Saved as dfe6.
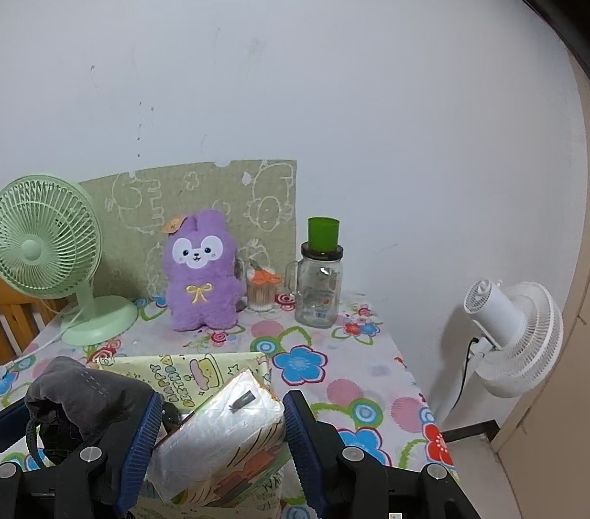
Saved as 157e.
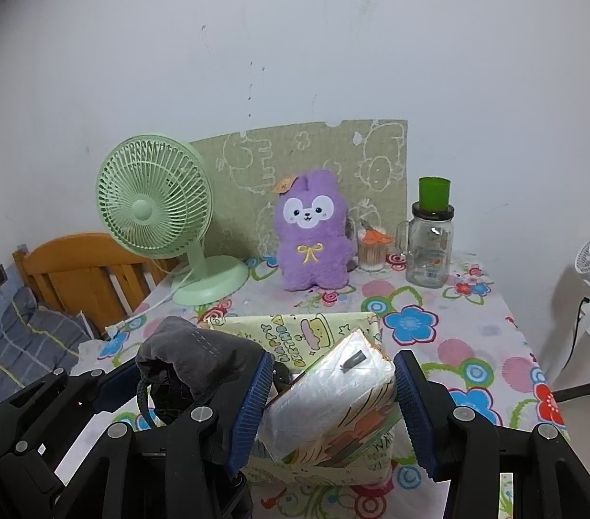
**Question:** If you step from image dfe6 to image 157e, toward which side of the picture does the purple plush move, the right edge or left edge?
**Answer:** right edge

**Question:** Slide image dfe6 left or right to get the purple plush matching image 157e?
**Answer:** right

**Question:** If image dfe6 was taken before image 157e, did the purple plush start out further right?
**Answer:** no

